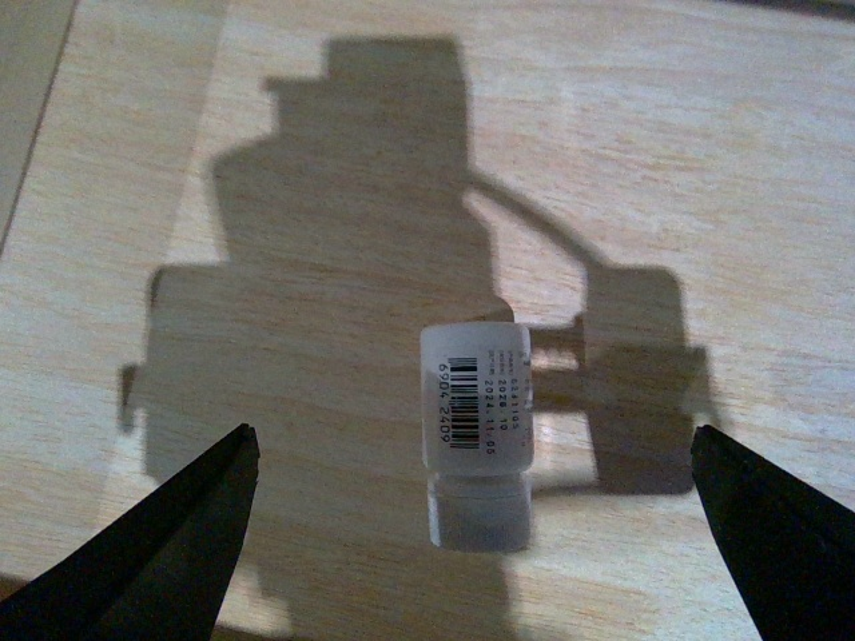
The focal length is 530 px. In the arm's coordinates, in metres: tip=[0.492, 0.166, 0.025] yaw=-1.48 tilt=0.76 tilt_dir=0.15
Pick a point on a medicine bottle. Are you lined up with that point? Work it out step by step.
Medicine bottle: pixel (478, 436)
Where the gripper would land, going straight down: (465, 448)
Error right in the picture ~ 0.003 m
Error up in the picture ~ 0.003 m
Picture right, in the arm's axes = (cos(yaw), sin(yaw)) = (cos(-1.48), sin(-1.48)) = (0.091, -0.996)
Picture up, in the arm's axes = (-sin(yaw), cos(yaw)) = (0.996, 0.091)
Move = error right * picture right + error up * picture up = 0.003 * (0.091, -0.996) + 0.003 * (0.996, 0.091) = (0.003, -0.003) m
New position = tip + move = (0.492, 0.166) + (0.003, -0.003) = (0.495, 0.163) m
Distance to move = sqrt(0.003**2 + (-0.003)**2) = 0.004 m
Lined up (within 0.02 m)? 0.004 < 0.02, so yes
